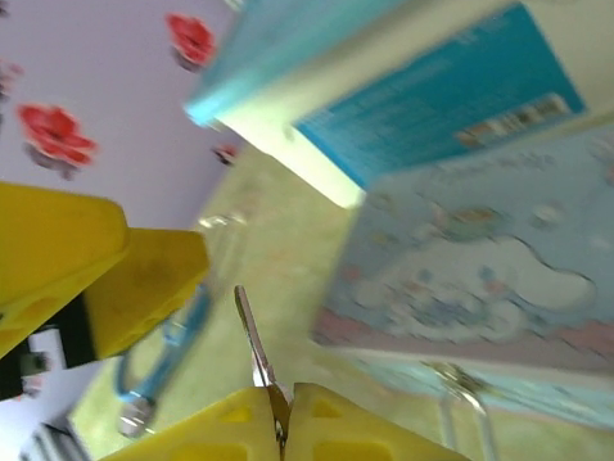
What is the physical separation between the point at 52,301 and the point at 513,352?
0.182 m

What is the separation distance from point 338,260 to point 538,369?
14.8 cm

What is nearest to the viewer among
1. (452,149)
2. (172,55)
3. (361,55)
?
(361,55)

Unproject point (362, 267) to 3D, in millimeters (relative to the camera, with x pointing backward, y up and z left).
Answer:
(-312, -23, -34)

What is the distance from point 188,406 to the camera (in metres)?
0.483

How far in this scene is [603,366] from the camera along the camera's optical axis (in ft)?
0.630

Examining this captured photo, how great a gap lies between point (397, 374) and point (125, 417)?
36.4 cm

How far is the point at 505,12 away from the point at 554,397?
20.8 centimetres

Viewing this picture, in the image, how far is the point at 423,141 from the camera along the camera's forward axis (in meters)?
0.390

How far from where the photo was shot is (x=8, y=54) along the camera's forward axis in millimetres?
647

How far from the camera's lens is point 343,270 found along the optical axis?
323mm

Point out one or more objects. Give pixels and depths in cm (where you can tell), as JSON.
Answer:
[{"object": "tin", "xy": [499, 256], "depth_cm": 25.1}, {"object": "key", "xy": [257, 339]}]

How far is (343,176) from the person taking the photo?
1.453ft

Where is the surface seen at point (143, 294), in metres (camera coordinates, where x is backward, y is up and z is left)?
(-0.195, -0.026, 0.065)

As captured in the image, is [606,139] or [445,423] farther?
[445,423]

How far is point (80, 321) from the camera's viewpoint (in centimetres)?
19.7

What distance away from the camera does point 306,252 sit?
500 mm

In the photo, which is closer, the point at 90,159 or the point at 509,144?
the point at 509,144
